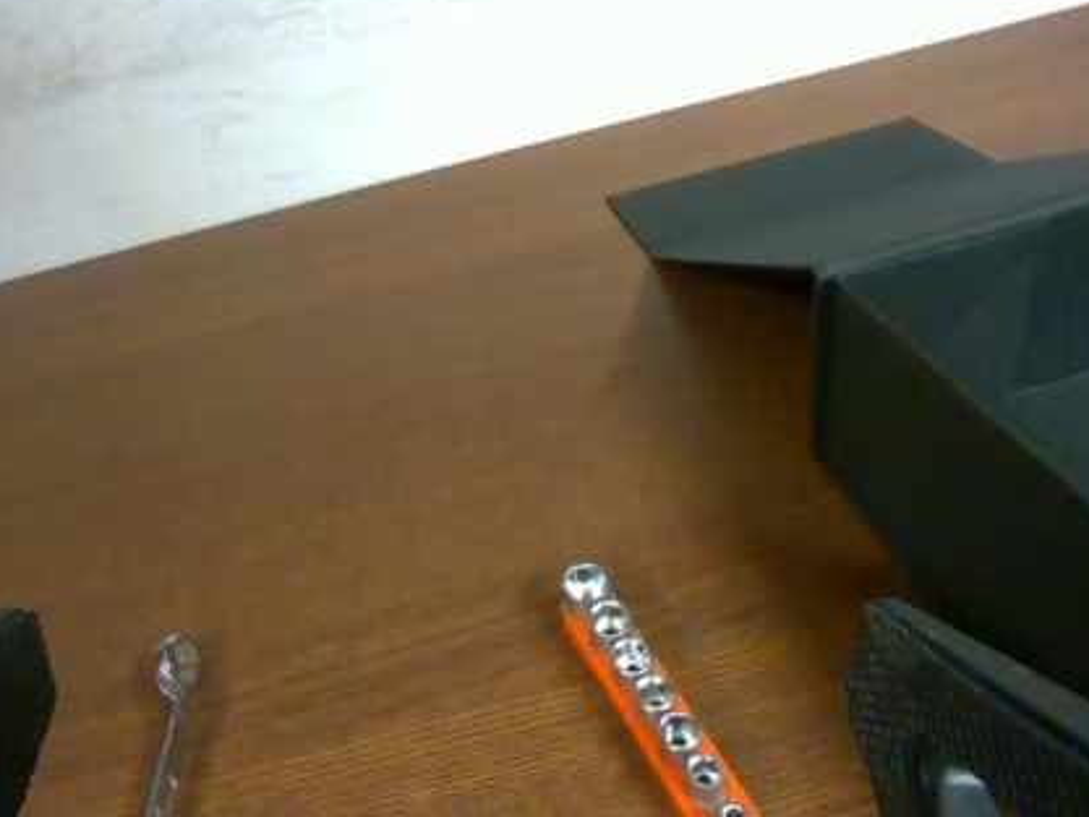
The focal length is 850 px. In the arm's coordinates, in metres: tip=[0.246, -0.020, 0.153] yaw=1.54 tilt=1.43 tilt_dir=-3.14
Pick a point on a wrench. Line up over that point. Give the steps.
Wrench: at (176, 651)
Where the gripper would land: below the image
Error right in the image: about -0.130 m
Error up in the image: about 0.125 m
Image right, in the arm's axes = (cos(yaw), sin(yaw)) = (cos(1.54), sin(1.54)) = (0.031, 1.000)
Image up, in the arm's axes = (-sin(yaw), cos(yaw)) = (-1.000, 0.031)
Move = error right * image right + error up * image up = -0.130 * (0.031, 1.000) + 0.125 * (-1.000, 0.031) = (-0.129, -0.126) m
New position = tip + move = (0.246, -0.020) + (-0.129, -0.126) = (0.117, -0.146) m
Length of the move = sqrt((-0.129)^2 + (-0.126)^2) = 0.180 m
Already lined up (within 0.02 m)? 0.180 >= 0.02, so no
